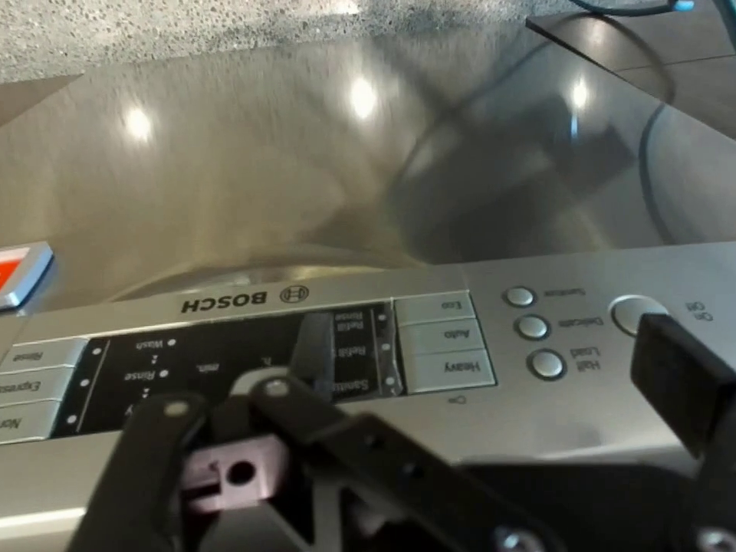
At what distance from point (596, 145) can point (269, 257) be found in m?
0.241

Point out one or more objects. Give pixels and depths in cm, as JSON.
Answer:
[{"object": "black display panel", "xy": [210, 346], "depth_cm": 21.1}]

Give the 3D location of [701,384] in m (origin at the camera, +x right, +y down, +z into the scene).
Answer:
(0.076, 0.025, 0.127)

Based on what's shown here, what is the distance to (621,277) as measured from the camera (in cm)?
22.2

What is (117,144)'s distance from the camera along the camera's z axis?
48.8 cm

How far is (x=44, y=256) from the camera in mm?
296

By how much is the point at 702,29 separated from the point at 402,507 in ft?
2.463

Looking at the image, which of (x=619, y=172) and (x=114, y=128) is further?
(x=114, y=128)

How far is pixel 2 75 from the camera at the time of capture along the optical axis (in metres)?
0.868

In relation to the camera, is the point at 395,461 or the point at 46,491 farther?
the point at 46,491

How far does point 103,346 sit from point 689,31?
2.311 feet

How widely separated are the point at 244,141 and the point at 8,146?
0.741 feet

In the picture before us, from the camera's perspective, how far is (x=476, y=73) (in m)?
0.577

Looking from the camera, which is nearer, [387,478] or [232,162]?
[387,478]

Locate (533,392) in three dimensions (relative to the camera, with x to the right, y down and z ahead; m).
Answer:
(0.054, 0.038, 0.182)

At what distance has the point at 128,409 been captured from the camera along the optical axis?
19.3cm

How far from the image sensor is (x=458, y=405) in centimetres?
18.1

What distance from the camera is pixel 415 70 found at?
618 mm
